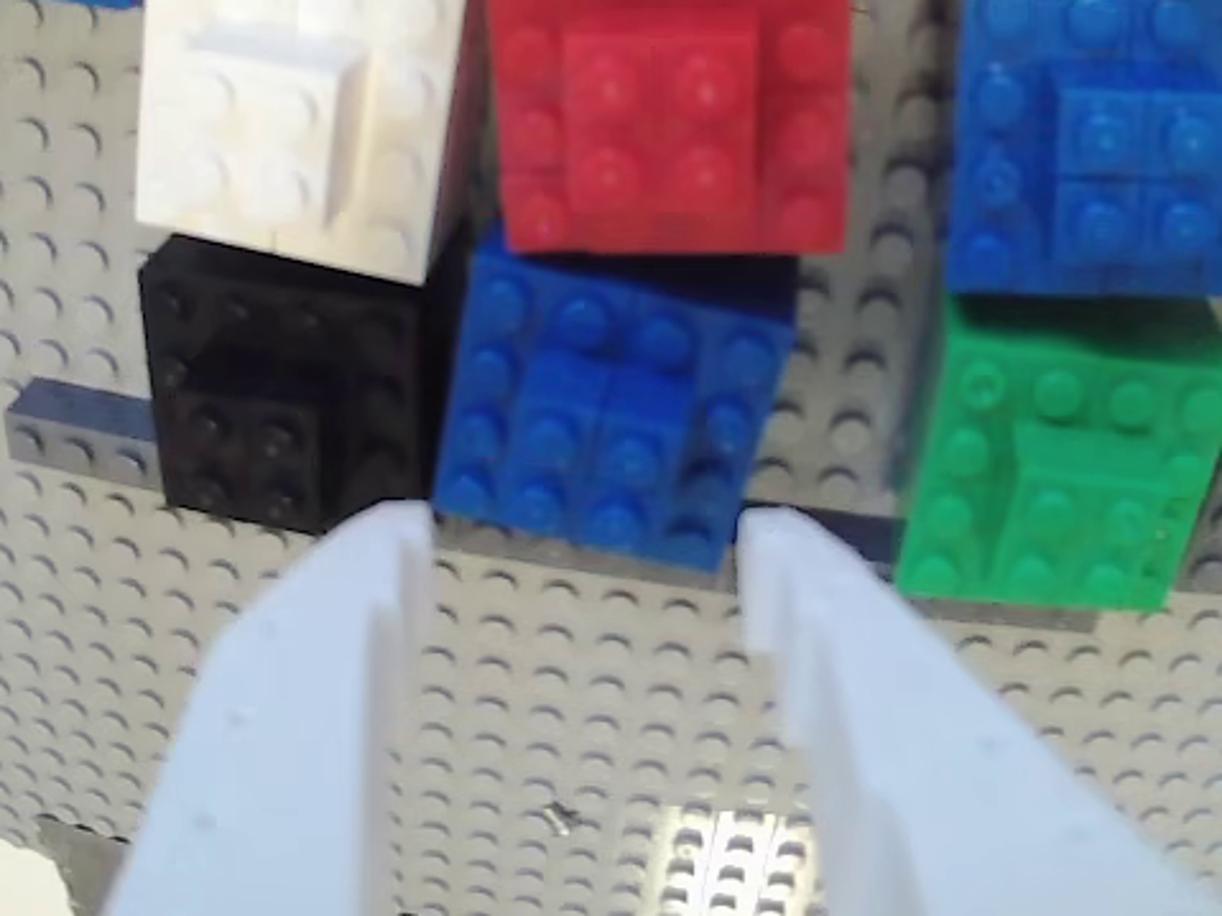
How wide is the blue Lego brick at (x=613, y=378), so I know how far to open the claw? No need to be exact. Say it as you would aloud.
Thirty-one millimetres.
What distance separates the red Lego brick at (x=672, y=42) from the camera? No need to be exact. Say it as you would aloud.
One hundred sixteen millimetres.
